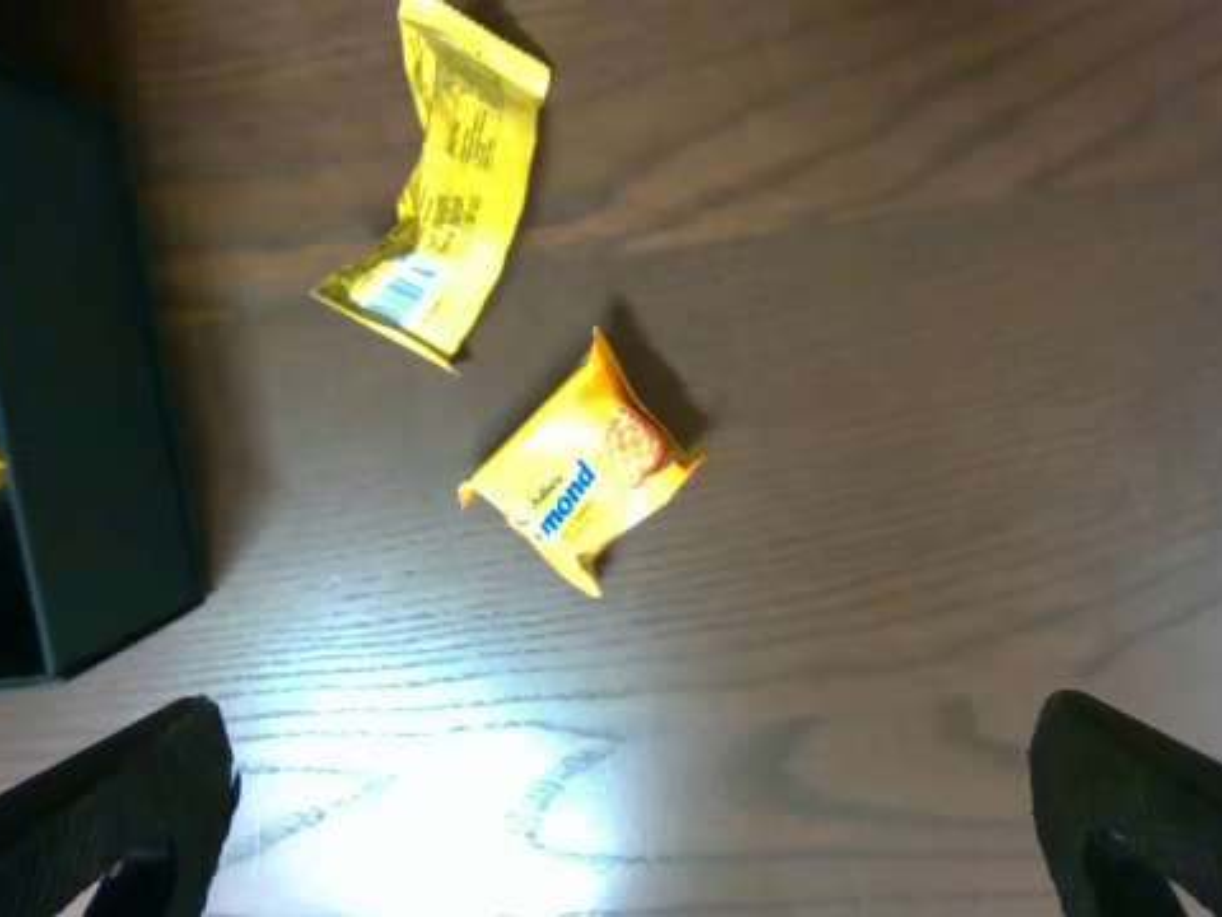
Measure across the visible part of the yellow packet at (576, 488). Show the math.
Physical size ≈ 5.9 cm
Endpoints: (529, 542), (646, 410)
Size in the image = √((646 − 529)² + (542 − 410)²) = 176 px
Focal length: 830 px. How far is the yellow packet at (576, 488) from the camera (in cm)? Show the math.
Depth = focal length × physical size ÷ size in the image = 830 × 5.9 ÷ 176 = 27.8 cm
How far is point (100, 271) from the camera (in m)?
0.275
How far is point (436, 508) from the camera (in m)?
0.306
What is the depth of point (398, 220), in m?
0.293
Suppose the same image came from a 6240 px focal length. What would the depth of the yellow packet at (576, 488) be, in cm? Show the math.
Depth = focal length × physical size ÷ size in the image = 6240 × 5.9 ÷ 176 = 209.2 cm
